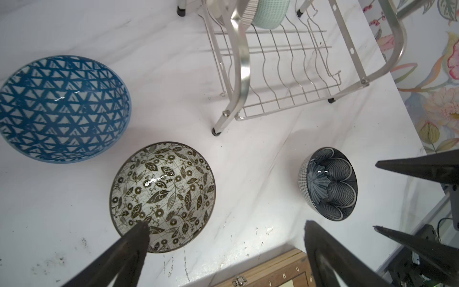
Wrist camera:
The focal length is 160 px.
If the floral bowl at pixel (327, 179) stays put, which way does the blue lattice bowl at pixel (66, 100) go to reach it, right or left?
right
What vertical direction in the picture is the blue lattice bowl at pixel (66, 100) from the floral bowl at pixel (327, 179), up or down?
up
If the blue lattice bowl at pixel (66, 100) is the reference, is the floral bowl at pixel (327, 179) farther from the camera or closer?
farther
